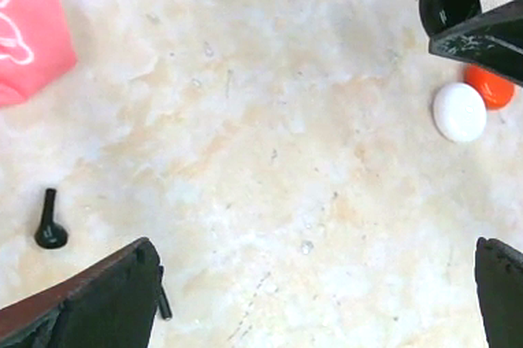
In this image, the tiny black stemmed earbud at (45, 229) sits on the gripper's left.
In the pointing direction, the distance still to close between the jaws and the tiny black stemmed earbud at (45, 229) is 7.7cm.
